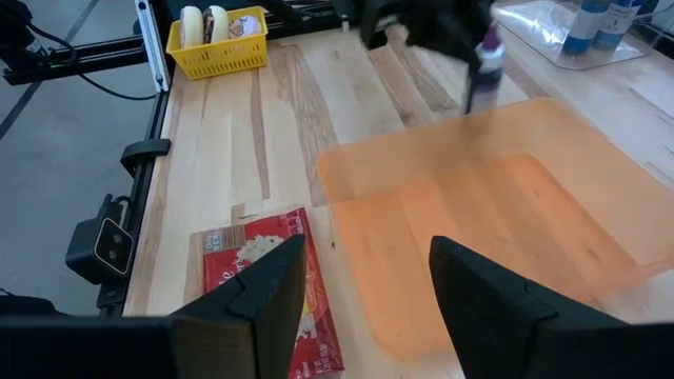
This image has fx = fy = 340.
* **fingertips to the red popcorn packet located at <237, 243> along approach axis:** 19.3 cm
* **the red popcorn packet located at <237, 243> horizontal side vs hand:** left
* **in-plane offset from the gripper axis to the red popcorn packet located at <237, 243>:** left 10.7 cm, down 10.6 cm
